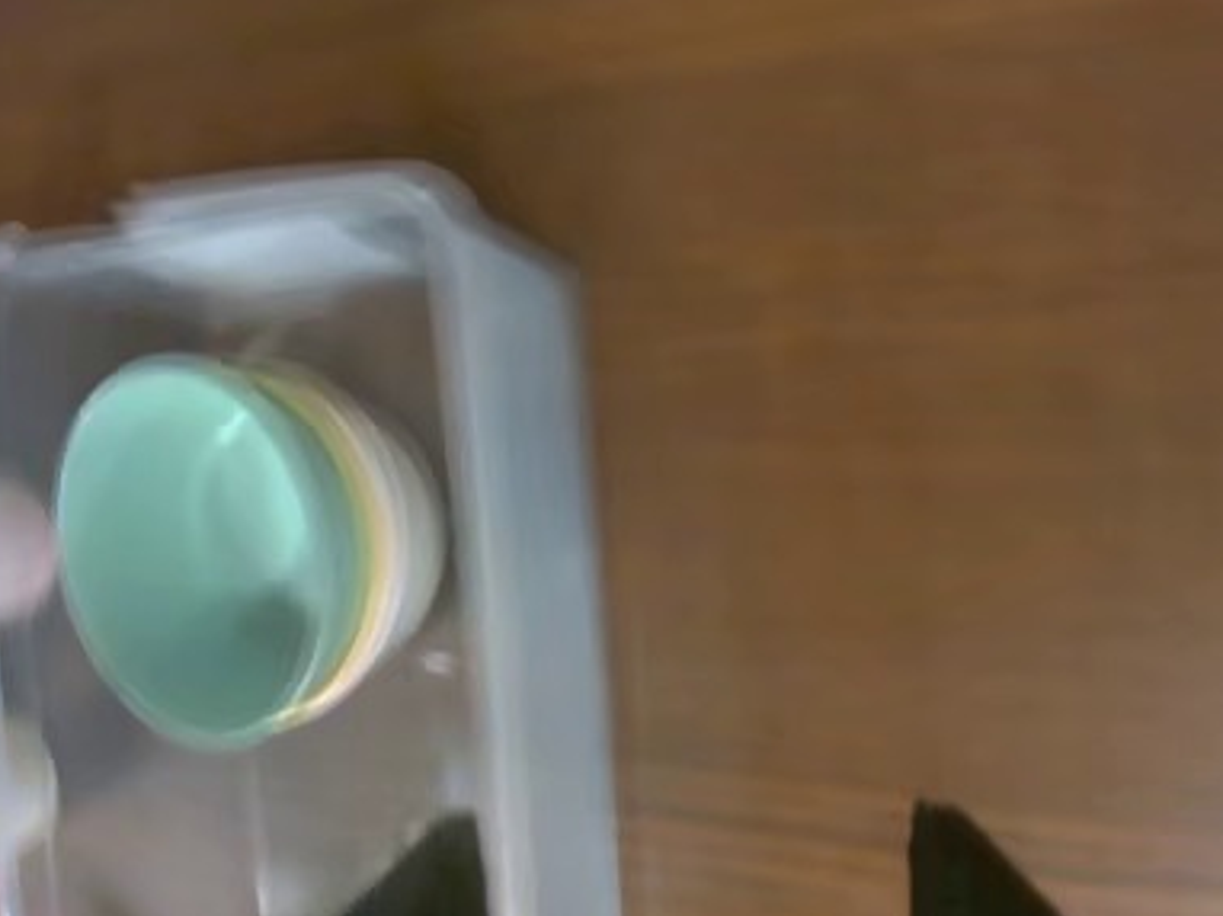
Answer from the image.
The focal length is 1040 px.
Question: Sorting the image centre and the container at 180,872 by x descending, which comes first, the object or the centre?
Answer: The centre.

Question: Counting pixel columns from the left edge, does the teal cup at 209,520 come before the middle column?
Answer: Yes.

